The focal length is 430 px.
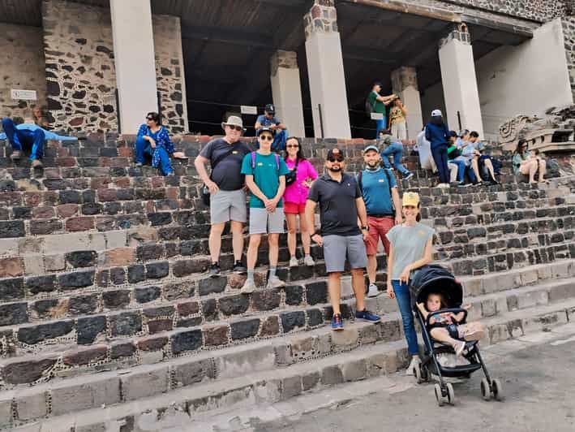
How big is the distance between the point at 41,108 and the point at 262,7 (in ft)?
19.5

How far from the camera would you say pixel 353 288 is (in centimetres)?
408

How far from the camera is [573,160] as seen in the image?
11.1 meters

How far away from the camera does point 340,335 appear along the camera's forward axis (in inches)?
145

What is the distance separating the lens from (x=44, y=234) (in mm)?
4559

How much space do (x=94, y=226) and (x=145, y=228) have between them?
59 centimetres

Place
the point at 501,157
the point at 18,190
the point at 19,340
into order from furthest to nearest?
the point at 501,157 → the point at 18,190 → the point at 19,340

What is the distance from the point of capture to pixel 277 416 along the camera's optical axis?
9.46 ft

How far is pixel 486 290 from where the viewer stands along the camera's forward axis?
5.01 meters

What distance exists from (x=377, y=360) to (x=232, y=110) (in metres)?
14.5

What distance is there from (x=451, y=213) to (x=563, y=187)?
9.25 feet

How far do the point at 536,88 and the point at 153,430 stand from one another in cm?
1488

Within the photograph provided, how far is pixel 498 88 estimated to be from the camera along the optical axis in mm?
14688

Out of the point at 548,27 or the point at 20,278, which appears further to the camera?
the point at 548,27

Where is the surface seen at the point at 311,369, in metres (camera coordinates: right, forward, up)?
(0.19, 3.31, -1.19)

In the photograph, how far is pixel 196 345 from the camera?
3.44 metres

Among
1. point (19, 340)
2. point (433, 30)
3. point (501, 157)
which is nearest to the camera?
point (19, 340)

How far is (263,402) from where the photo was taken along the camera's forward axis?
3104 mm

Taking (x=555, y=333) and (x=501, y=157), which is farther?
(x=501, y=157)

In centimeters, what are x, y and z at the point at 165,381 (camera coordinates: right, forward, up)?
(-89, 309, -119)

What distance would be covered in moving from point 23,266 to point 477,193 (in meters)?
6.45

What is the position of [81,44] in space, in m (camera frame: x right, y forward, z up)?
(-4.76, 9.88, 3.96)

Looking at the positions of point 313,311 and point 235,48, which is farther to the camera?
point 235,48
